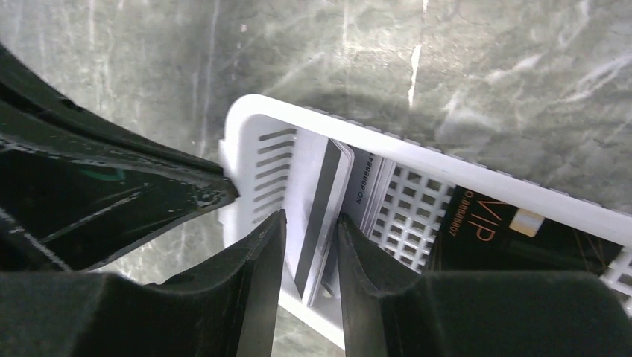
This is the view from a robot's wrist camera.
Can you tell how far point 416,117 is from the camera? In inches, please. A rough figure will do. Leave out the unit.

6

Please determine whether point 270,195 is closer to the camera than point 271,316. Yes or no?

No

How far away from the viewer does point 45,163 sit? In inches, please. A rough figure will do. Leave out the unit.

5

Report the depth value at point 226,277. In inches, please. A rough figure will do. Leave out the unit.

3

